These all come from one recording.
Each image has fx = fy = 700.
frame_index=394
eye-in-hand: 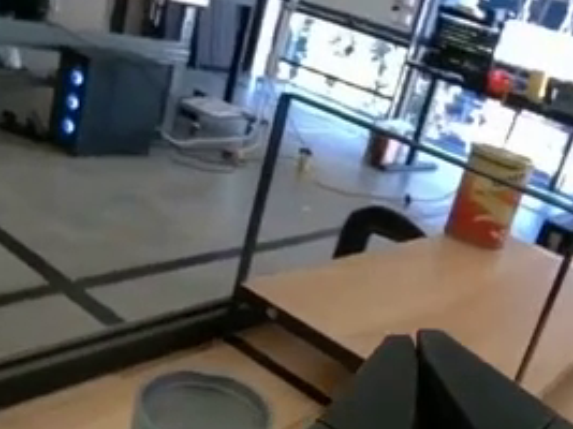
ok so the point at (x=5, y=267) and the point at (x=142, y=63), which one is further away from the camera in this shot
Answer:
the point at (x=142, y=63)
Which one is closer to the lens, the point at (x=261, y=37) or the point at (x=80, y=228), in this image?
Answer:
the point at (x=80, y=228)
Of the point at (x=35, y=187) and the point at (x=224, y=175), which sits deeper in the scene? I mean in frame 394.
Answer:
the point at (x=224, y=175)
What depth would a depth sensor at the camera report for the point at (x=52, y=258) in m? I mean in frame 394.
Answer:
2.48 m
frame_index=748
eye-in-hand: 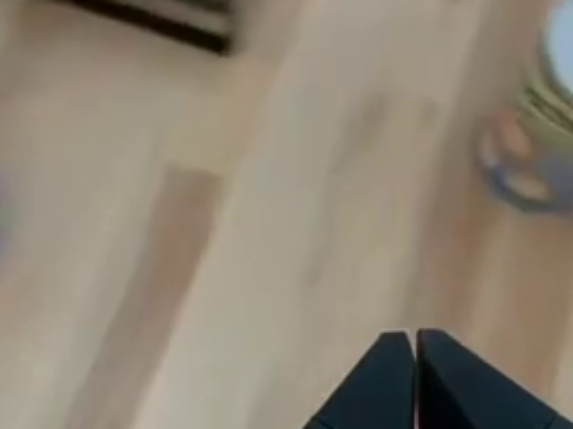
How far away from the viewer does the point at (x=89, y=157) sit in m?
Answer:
0.34 m
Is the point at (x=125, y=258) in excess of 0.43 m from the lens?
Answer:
no
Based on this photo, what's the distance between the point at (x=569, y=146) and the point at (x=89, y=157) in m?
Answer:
0.22 m
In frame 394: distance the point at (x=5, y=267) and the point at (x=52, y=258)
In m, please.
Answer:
0.18 m
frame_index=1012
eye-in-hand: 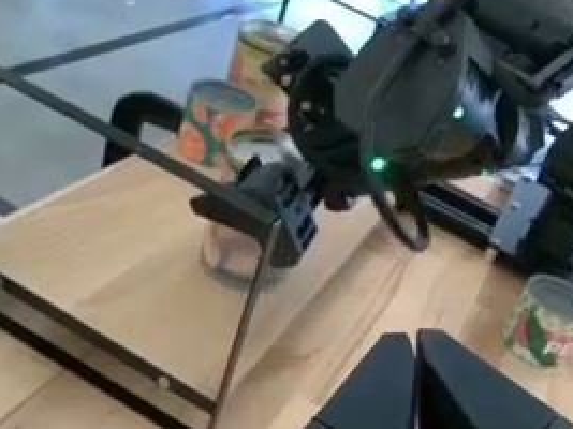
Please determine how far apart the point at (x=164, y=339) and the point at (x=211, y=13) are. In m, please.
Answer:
3.41 m
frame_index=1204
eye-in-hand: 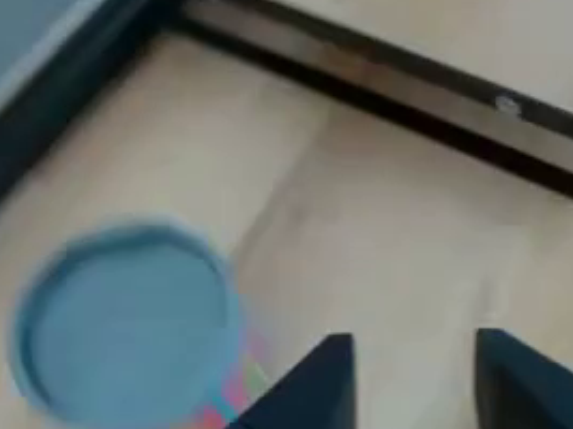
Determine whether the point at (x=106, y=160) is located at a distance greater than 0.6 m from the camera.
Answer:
no
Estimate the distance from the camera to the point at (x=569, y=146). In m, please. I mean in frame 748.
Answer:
0.28 m
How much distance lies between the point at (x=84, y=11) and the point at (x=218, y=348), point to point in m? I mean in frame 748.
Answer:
0.19 m
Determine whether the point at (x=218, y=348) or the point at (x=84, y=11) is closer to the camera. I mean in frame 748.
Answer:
the point at (x=218, y=348)
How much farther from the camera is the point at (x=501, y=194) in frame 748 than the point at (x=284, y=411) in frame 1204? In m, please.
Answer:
0.27 m
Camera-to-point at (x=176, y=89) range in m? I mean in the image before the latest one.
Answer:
2.85 m
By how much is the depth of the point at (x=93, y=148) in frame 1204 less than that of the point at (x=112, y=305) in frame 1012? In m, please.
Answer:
0.16 m
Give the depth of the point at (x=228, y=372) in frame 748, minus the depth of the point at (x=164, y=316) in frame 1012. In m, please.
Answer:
-0.15 m
